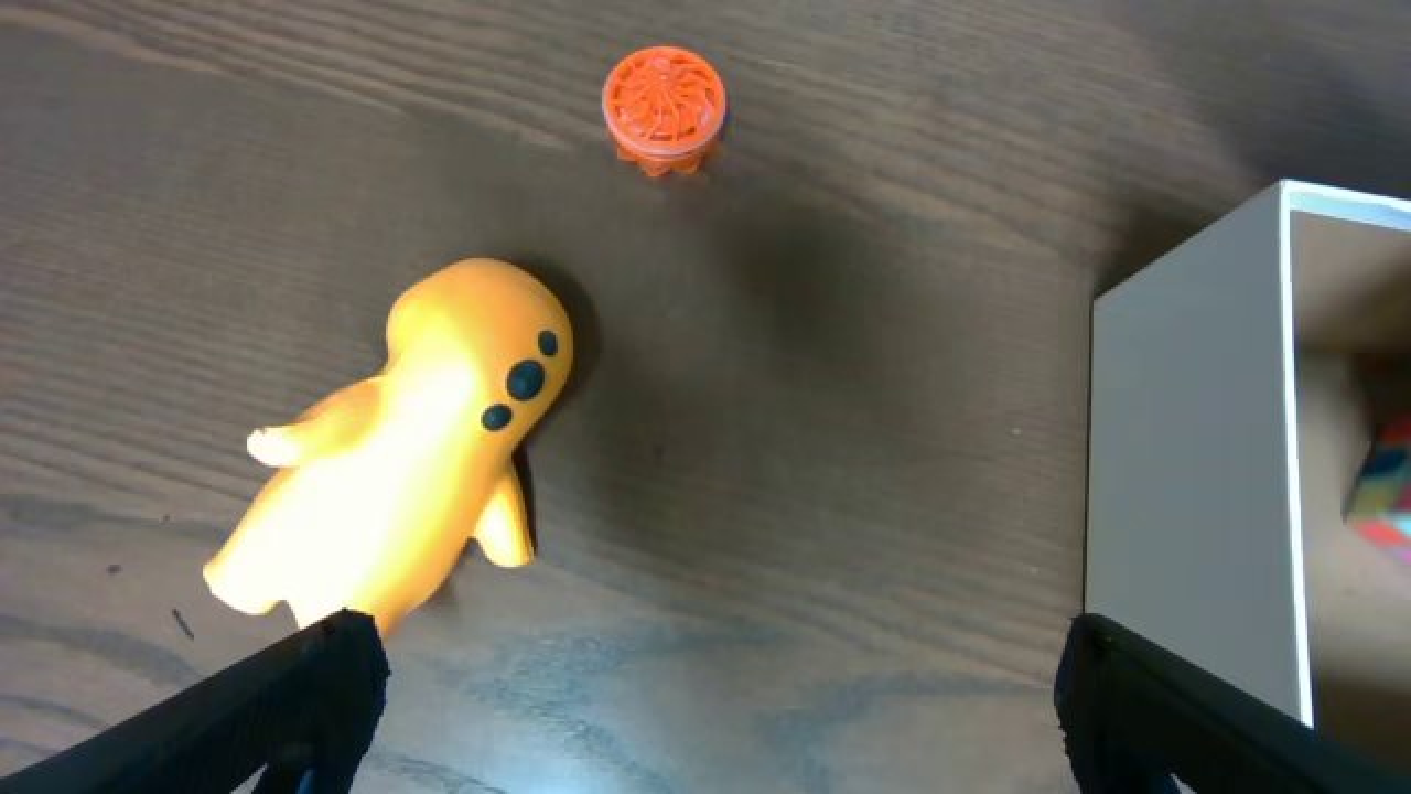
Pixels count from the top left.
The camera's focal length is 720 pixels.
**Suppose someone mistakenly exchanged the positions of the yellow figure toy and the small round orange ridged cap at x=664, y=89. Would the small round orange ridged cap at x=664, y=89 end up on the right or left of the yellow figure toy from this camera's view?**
Left

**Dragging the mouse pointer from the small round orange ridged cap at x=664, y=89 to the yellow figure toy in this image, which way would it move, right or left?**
Left

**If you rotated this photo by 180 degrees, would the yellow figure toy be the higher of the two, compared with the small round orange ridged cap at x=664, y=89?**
Yes

